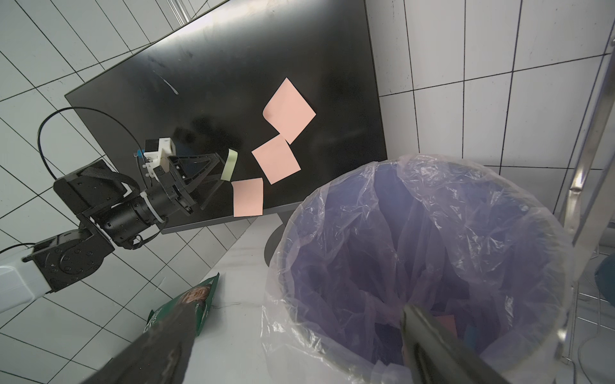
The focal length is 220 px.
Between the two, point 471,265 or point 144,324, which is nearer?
point 471,265

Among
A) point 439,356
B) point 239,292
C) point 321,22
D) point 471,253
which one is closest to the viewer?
point 439,356

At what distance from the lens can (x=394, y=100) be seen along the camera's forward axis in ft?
1.453

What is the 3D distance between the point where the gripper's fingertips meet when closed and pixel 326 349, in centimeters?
9.6

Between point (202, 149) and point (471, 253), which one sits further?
point (202, 149)

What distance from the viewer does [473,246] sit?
0.789 ft

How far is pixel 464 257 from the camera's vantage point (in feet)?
0.831

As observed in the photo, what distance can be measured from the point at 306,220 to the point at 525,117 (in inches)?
15.20

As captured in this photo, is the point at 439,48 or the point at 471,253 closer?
the point at 471,253

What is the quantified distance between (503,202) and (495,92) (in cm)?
24.7

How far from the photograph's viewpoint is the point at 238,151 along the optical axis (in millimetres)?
449

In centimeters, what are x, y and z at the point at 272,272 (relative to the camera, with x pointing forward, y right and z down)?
(24.4, -3.0, 8.5)

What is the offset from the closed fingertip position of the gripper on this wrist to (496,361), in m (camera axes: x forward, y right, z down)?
(0.037, 0.121, 0.047)

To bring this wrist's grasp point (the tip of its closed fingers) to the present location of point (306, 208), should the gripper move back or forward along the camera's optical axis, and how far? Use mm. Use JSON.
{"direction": "forward", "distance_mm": 216}

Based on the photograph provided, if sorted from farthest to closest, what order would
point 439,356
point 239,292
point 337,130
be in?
point 239,292, point 337,130, point 439,356

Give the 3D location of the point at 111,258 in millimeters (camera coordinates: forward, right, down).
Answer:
(588, -513, 171)

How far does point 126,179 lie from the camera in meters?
0.333

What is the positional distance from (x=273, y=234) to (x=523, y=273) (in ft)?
1.994

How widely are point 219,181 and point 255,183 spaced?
90mm

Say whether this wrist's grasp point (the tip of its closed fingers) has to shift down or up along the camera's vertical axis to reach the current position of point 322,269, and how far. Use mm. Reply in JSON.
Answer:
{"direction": "down", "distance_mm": 57}

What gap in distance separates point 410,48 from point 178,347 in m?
0.476

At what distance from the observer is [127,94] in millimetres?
437

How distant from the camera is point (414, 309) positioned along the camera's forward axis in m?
0.088

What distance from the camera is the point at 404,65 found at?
39.5cm

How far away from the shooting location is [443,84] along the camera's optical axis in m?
0.381

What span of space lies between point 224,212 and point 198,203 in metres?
0.142

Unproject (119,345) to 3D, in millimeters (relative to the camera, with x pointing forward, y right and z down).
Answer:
(620, -518, 415)
